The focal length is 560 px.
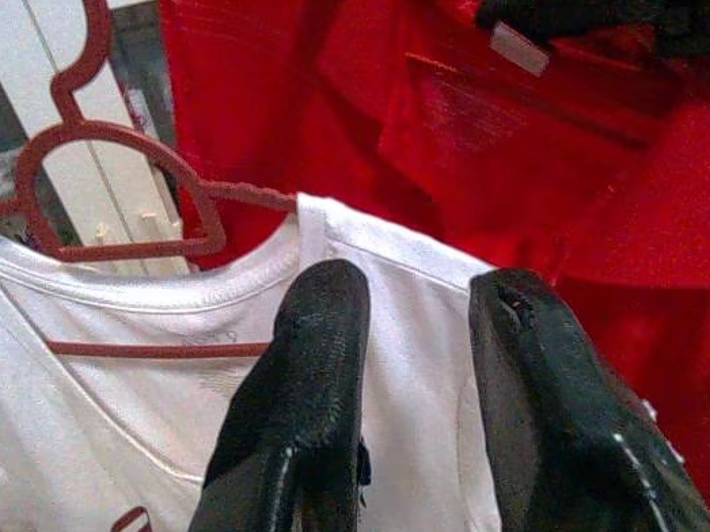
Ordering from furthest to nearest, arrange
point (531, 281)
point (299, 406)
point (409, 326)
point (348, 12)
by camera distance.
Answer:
point (348, 12) > point (409, 326) > point (531, 281) > point (299, 406)

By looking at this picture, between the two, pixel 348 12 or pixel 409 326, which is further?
pixel 348 12

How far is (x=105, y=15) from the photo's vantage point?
0.191m

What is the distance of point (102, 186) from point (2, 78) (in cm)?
18.6

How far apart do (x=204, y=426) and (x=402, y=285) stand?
0.133 meters

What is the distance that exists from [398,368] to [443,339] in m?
0.025

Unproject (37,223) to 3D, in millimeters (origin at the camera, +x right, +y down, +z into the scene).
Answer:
(-134, -18, 236)

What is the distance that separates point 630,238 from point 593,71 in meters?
0.086

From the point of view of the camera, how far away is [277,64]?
351 mm

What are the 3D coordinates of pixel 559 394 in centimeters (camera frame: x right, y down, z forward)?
(2.3, 1.5, 6.3)

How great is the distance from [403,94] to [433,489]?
0.218 meters

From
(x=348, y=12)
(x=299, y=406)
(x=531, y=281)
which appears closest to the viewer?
(x=299, y=406)

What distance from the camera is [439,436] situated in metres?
0.258

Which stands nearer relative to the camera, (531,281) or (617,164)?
(531,281)

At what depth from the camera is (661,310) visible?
288 mm

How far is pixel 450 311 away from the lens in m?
0.222

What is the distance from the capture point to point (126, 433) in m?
0.280

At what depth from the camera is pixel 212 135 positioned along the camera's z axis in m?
0.399

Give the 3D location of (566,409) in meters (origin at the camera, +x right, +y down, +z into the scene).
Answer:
(0.024, 0.016, 0.061)

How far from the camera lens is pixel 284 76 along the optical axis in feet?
1.153

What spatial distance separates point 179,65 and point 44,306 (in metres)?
0.202

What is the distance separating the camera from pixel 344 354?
7.2 cm

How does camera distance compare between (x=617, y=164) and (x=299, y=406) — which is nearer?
(x=299, y=406)
